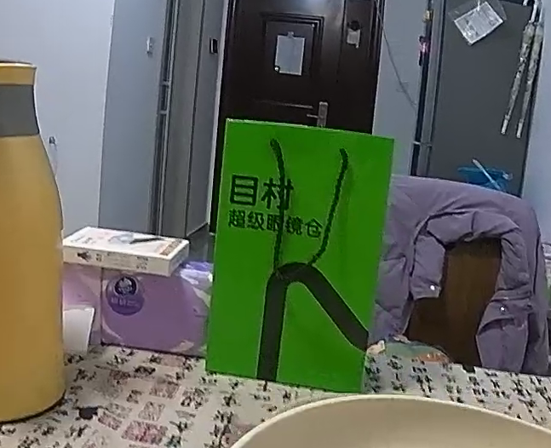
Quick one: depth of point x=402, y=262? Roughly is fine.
130 cm.
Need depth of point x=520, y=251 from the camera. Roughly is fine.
125 cm.
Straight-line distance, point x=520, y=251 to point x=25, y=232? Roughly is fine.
103 cm.
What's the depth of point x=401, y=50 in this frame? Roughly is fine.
475 cm.
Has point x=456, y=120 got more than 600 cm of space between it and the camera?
No.
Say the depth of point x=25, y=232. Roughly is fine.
50 cm.
